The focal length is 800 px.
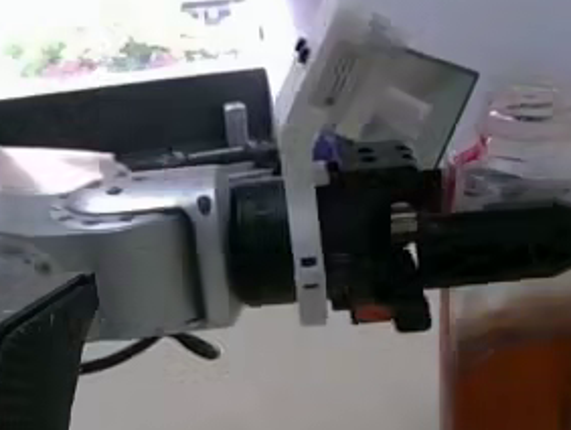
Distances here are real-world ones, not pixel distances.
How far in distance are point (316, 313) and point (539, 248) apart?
3.11 inches

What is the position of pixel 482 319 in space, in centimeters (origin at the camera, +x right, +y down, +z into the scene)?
(7.4, 3.9, 29.7)

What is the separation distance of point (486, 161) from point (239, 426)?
22.8cm

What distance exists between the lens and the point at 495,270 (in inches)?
10.60

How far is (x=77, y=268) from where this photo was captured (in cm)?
26.5

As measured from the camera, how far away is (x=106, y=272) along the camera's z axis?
0.267 metres

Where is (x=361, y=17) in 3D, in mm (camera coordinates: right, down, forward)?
(25, -65, 265)

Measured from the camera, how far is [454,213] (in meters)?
0.270

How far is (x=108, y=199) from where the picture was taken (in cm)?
27.5

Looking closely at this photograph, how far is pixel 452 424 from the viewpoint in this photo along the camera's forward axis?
1.091ft

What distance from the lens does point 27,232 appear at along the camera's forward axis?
262 millimetres

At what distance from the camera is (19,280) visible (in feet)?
0.846

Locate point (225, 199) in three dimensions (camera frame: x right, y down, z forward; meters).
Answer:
(-0.021, -0.005, 0.281)

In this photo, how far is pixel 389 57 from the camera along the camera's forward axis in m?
0.275
